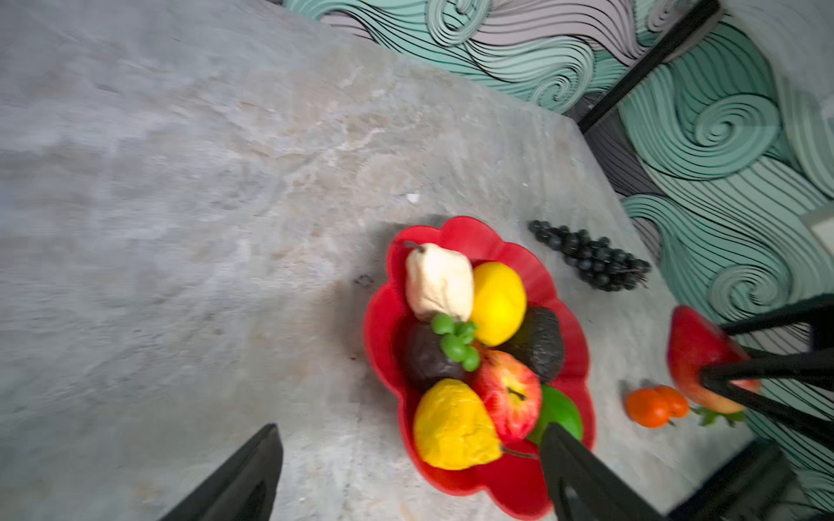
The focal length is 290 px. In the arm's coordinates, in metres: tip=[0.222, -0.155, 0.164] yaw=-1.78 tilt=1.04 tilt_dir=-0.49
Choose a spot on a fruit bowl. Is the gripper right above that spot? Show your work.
Fruit bowl: pixel (455, 229)
Where the gripper would land: (316, 443)
Gap right in the image ≈ 0.114 m
Gap up in the image ≈ 0.192 m
Image right, in the arm's axes = (cos(yaw), sin(yaw)) = (cos(-1.78), sin(-1.78)) = (-0.208, -0.978)
Image up, in the arm's axes = (-sin(yaw), cos(yaw)) = (0.978, -0.208)
Move = gap right × image right + gap up × image up = 0.114 × (-0.208, -0.978) + 0.192 × (0.978, -0.208) = (0.164, -0.151) m
New position = tip + move = (0.222, -0.155) + (0.164, -0.151) = (0.386, -0.306) m
Length of the move = √(0.164² + (-0.151)²) = 0.223 m
Lined up (within 0.02 m)? 0.223 ≥ 0.02, so no
